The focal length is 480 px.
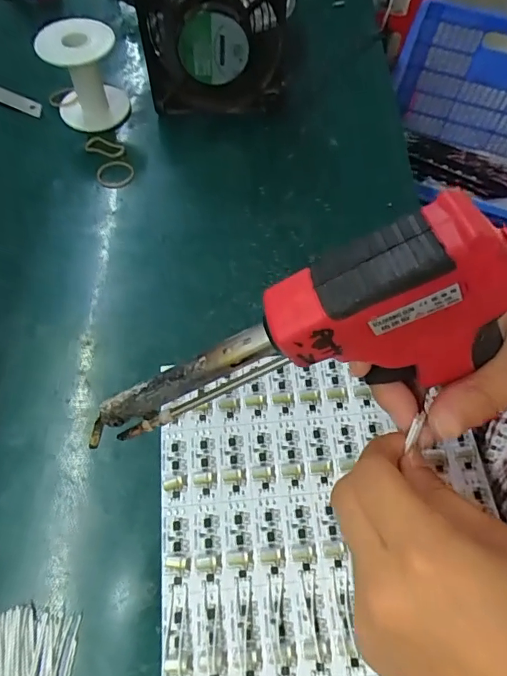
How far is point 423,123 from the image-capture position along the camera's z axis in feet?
4.513

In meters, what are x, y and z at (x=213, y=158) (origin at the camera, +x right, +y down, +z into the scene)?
(-0.036, -0.161, 0.432)

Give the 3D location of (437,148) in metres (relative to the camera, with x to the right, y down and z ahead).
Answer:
(0.521, -0.537, 1.359)

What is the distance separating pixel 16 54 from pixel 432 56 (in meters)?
1.088

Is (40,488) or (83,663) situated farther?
(40,488)

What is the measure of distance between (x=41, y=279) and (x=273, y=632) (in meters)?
0.294

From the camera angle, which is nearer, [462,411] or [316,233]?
[462,411]

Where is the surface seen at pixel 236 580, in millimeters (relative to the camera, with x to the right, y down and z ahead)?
(-9, 136, 268)

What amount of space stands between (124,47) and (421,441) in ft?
1.606

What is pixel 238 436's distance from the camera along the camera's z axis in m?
0.307

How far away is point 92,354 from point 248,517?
15.3 cm

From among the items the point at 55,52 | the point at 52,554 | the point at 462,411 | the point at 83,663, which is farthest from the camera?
the point at 55,52

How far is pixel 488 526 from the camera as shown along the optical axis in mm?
187

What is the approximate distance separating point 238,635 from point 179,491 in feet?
0.272

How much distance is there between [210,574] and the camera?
0.269 meters

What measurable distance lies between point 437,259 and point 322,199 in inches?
10.67

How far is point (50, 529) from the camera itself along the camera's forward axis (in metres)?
0.280

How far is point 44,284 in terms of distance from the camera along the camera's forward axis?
37.1cm

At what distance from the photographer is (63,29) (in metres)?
0.397

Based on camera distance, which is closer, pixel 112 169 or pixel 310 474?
pixel 310 474

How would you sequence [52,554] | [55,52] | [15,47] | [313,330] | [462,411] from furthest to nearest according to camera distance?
[15,47] → [55,52] → [52,554] → [462,411] → [313,330]

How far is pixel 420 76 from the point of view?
1.246m

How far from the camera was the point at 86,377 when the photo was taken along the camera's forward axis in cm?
32.6
